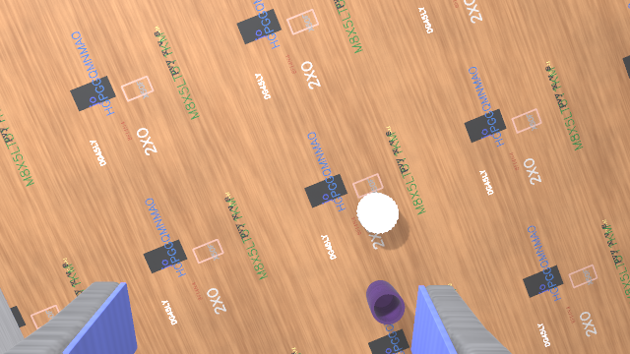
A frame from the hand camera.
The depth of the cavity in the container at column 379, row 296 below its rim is 1.3 inches.
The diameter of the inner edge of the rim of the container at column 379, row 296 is 1.1 inches.
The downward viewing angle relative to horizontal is 86°.
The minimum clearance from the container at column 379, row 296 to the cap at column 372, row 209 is 2.1 inches.
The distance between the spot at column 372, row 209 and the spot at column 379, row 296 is 3.3 inches.
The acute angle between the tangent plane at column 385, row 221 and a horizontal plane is 0°.
